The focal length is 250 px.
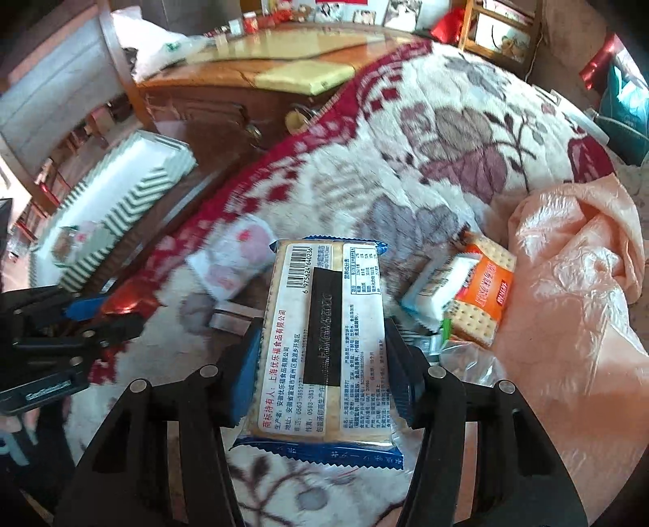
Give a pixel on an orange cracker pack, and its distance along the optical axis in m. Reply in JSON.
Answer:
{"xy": [483, 296], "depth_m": 0.185}

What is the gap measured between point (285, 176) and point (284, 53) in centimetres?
59.2

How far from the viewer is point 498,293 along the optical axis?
184 millimetres

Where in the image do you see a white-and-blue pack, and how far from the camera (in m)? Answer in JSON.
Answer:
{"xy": [438, 284], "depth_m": 0.175}

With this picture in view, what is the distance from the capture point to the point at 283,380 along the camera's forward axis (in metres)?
0.091

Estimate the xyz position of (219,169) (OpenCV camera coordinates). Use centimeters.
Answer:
(-13.2, -12.4, 28.8)

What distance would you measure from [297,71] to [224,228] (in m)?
0.433

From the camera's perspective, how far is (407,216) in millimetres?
242

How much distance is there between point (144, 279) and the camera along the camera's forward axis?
8.89 inches

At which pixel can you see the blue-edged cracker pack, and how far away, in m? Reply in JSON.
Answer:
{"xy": [325, 345], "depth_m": 0.101}

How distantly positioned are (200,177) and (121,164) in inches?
9.15

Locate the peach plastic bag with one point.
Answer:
[576, 284]

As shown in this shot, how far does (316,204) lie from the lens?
250 millimetres

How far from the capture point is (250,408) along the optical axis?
8.2 cm

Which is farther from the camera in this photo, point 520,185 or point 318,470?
point 520,185

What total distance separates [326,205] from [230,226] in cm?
10.2

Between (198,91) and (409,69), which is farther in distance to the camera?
(198,91)

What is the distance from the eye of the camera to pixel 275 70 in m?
0.444

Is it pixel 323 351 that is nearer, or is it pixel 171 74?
pixel 323 351

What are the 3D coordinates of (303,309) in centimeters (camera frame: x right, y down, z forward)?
(-0.8, 2.0, 11.3)

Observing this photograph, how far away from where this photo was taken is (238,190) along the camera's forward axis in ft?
0.901
